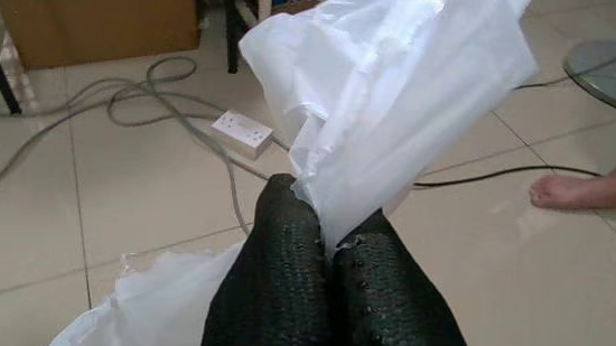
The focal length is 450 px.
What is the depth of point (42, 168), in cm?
104.2
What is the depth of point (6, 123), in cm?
112.4
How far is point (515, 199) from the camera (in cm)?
106.1
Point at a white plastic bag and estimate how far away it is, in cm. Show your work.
Location: (376, 76)
Endpoints: (291, 139), (528, 0)
Apparent size = √((528 - 291)² + (139 - 0)²) = 275 px
Actual size ≈ 4.9 cm
Distance from the camera = focal length × actual size / apparent size = 450 × 4.9 / 275 = 8.0 cm
